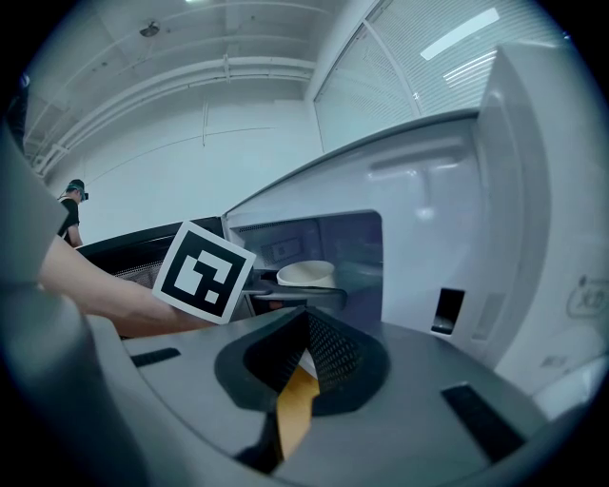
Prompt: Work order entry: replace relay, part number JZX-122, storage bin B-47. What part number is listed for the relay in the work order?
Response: The relay's part number is JZX-122.

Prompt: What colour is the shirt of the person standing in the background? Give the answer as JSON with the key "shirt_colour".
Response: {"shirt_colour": "black"}

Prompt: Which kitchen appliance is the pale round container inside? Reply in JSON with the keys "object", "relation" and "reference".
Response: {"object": "pale round container", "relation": "in", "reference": "microwave"}

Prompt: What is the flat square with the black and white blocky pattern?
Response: A fiducial marker tag

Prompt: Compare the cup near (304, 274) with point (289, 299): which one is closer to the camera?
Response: point (289, 299)

